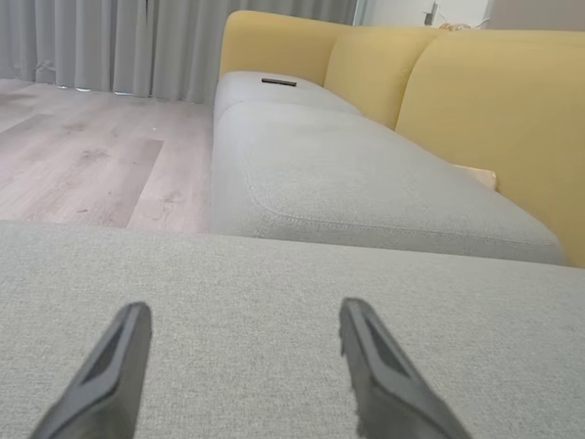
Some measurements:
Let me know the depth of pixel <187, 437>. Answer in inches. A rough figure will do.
9in.
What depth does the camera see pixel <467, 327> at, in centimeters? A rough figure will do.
38cm.
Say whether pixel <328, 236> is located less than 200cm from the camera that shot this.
Yes.
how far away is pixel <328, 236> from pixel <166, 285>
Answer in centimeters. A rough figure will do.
39cm.
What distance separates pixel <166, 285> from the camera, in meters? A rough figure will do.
0.37m.
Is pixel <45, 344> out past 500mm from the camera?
No.
